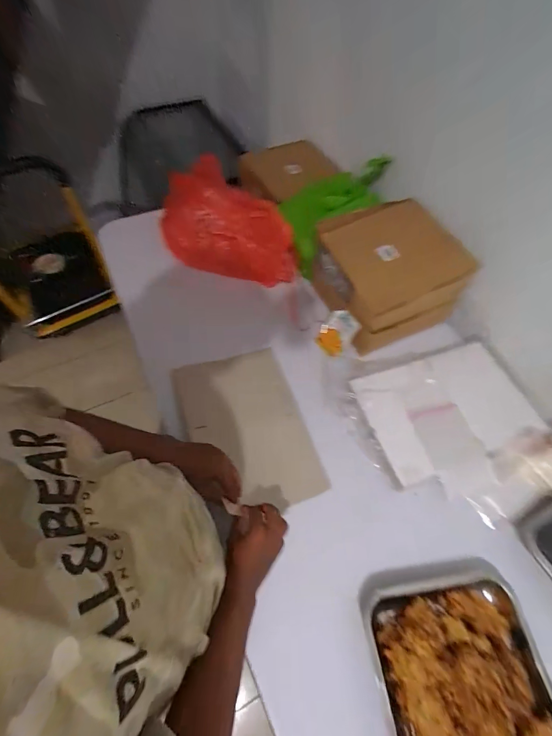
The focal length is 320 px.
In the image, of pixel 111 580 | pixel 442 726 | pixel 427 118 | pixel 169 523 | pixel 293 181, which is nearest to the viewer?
pixel 111 580

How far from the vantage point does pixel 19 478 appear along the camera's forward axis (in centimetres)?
19.9

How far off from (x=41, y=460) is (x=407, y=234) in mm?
773

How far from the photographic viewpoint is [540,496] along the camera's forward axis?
0.650 meters

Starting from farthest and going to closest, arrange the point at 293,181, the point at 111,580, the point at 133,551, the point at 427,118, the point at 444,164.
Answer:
the point at 293,181
the point at 444,164
the point at 427,118
the point at 133,551
the point at 111,580

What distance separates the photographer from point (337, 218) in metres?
0.760

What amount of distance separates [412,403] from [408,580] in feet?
1.081

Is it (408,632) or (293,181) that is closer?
(408,632)

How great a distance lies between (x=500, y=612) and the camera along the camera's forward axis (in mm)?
528

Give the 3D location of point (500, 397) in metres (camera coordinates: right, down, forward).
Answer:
(0.480, 0.062, 0.693)

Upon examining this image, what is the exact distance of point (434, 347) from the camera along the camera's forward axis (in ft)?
2.681

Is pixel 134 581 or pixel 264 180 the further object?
pixel 264 180

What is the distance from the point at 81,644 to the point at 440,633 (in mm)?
563

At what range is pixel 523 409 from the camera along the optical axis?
0.682 metres

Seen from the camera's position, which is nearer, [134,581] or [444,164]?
[134,581]

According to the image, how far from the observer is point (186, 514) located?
34.8 centimetres

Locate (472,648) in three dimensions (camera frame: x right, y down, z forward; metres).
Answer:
(0.296, 0.422, 0.488)

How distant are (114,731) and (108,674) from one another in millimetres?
26

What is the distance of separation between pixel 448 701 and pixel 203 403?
62.2 cm

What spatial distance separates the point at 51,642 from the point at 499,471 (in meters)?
0.745

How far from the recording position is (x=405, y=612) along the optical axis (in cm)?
52.0

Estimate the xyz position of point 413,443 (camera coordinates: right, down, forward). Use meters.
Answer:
(0.281, 0.154, 0.664)

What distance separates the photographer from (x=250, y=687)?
3.316 feet
